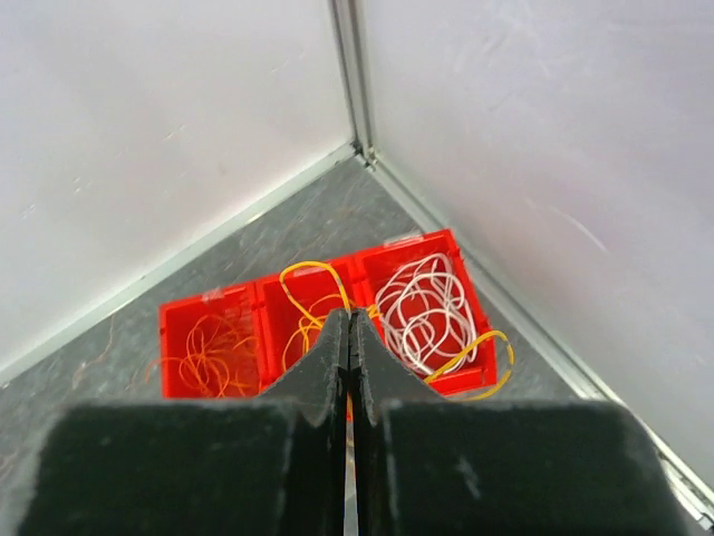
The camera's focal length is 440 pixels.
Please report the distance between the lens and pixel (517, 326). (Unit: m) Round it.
0.54 m

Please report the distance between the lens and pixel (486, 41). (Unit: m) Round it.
0.36 m

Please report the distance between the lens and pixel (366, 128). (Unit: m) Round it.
0.67 m

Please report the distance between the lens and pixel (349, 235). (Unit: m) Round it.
0.62 m

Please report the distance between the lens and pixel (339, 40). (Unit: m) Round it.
0.54 m

